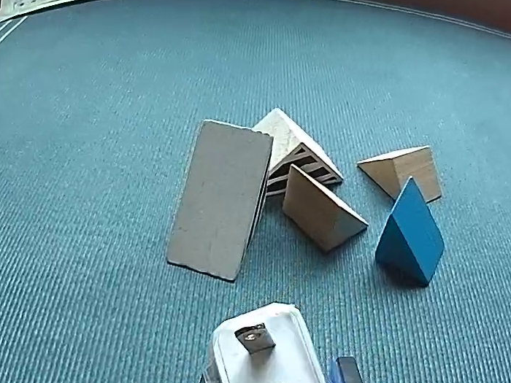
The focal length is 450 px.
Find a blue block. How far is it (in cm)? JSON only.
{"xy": [409, 248], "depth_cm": 17.8}
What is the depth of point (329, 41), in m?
0.34
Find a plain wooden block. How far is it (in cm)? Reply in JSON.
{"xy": [312, 206], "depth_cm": 18.5}
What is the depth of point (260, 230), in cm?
19.5
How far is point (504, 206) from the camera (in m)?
0.23
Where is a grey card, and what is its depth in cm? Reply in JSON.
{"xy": [223, 195], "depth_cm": 17.3}
